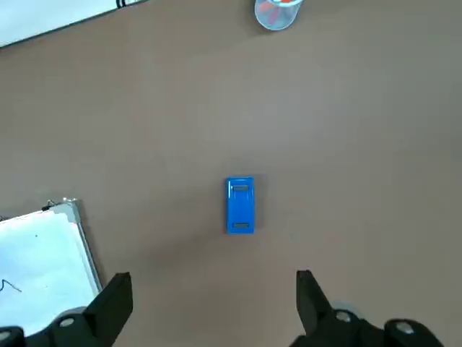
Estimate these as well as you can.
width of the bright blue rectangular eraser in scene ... 51 mm
